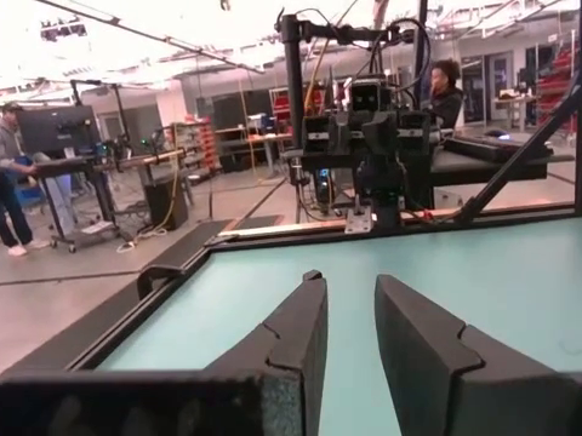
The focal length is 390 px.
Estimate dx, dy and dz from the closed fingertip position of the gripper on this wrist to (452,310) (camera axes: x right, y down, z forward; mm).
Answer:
(216, 114, 440)

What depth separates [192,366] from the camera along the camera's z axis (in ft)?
1.703

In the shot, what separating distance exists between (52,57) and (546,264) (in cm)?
616.8

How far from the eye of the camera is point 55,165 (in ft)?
14.159

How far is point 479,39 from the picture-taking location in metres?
5.232

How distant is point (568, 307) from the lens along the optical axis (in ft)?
1.646

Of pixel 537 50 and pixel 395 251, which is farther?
pixel 537 50

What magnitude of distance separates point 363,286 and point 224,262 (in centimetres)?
34.9

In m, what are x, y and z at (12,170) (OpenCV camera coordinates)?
(-2.842, -0.489, 4.173)

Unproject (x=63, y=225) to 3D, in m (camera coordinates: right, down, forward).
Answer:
(-2.567, 0.091, 4.586)

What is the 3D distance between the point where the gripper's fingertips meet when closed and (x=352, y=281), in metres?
0.600

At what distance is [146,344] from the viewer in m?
0.595

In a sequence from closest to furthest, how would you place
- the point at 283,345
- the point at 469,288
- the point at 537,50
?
the point at 283,345, the point at 469,288, the point at 537,50

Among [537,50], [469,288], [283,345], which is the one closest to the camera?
[283,345]

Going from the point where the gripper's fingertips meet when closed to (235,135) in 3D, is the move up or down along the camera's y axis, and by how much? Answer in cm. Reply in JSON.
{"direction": "up", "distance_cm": 123.1}

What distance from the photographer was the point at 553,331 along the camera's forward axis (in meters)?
0.460

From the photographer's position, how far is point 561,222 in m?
0.786

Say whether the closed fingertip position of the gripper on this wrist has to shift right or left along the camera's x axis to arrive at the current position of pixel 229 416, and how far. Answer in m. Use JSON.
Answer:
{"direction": "left", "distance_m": 0.023}

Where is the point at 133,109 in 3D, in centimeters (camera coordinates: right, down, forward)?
(-214.5, -148.8, 552.2)

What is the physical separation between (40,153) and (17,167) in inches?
10.17

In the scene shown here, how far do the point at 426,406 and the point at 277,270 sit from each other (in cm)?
73.0

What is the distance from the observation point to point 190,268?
83.3cm

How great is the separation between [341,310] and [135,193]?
500.7 centimetres

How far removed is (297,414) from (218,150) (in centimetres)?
589.9

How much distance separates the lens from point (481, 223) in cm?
82.8

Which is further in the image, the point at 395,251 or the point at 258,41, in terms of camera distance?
the point at 258,41

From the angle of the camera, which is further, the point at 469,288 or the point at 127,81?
the point at 127,81
